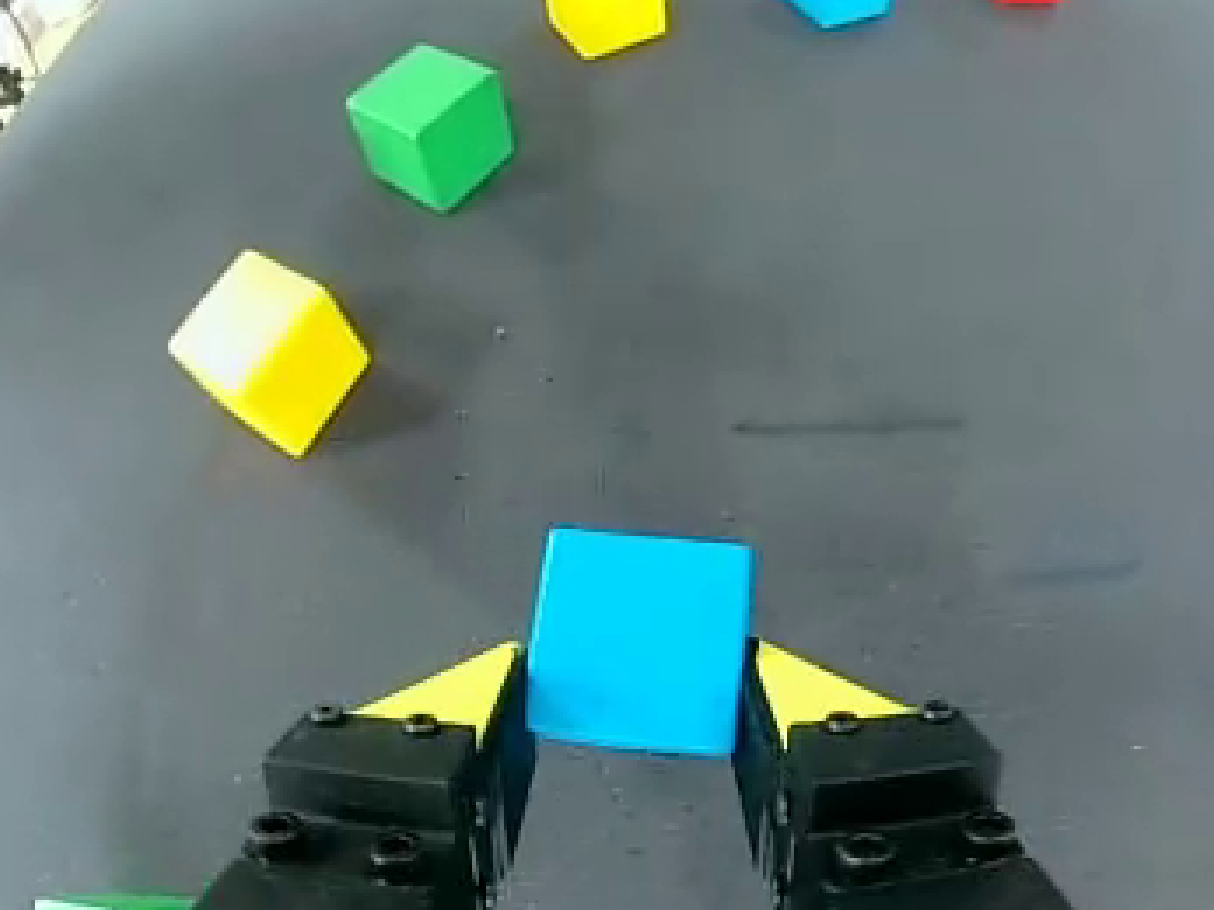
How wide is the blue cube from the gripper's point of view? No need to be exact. 30 millimeters
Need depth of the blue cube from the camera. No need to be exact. 99 millimeters
